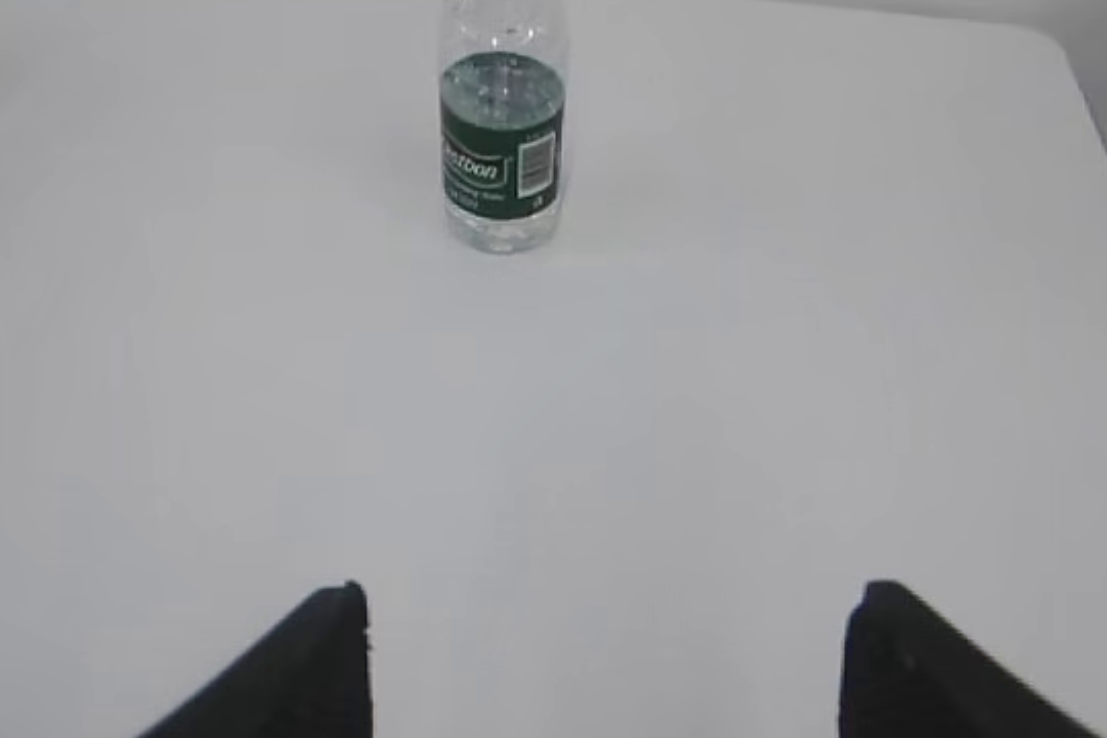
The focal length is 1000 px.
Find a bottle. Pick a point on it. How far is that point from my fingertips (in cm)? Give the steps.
Where the fingertips would meet: at (602, 617), depth ≈ 12.1 cm
Bottle: at (505, 52), depth ≈ 43.2 cm
Forward = object depth − fingertip depth = 43.2 − 12.1 = 31.1 cm
Right of the fingertips ≈ -4.4 cm
Down from the fingertips ≈ -17.7 cm
Total distance = √(forward² + right² + down²) = √(31.1² + (-4.4)² + (-17.7)²) = 36.1 cm
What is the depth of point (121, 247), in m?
0.491
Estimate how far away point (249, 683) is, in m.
0.092
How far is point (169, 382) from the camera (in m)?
0.440
